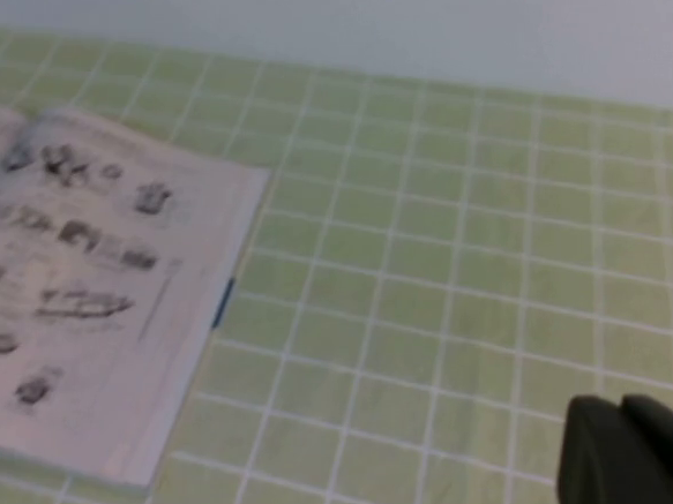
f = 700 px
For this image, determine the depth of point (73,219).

48.8 centimetres

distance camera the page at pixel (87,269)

47.0 centimetres

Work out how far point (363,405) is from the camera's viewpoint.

42.1 centimetres

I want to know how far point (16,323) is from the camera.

44.0 centimetres

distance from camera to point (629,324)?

45.5 centimetres

